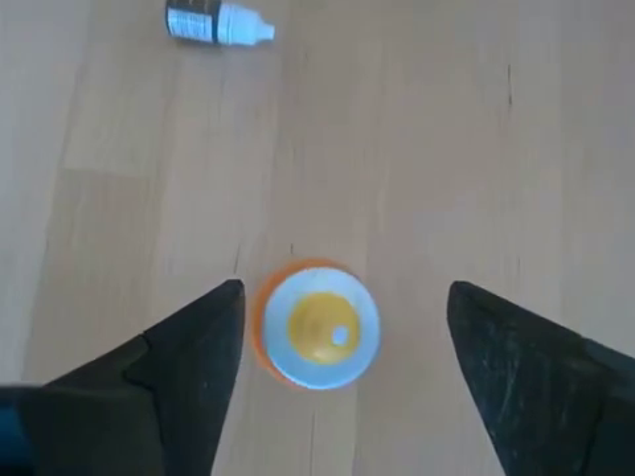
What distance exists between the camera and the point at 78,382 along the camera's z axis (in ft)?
0.199

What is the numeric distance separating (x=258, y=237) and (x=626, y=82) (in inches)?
7.92

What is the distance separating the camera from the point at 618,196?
0.686 feet

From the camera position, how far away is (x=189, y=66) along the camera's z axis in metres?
0.197

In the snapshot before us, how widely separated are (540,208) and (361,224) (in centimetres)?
8.6

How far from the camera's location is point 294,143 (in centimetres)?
19.6

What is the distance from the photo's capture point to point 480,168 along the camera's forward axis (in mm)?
204

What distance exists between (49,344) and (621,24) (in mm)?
313

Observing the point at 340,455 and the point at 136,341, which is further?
the point at 340,455

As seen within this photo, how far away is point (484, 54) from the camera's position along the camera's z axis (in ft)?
0.701

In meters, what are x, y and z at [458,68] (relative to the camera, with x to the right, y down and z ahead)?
(0.069, -0.083, 0.211)

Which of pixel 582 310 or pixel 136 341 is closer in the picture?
pixel 136 341

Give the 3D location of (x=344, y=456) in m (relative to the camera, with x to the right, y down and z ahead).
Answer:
(0.011, 0.091, 0.178)

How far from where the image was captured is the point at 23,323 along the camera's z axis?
0.172 metres

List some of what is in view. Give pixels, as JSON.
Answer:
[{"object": "cap", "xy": [319, 325]}]

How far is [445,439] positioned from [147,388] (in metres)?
0.159

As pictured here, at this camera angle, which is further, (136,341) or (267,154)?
(267,154)

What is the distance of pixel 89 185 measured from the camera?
0.604 feet
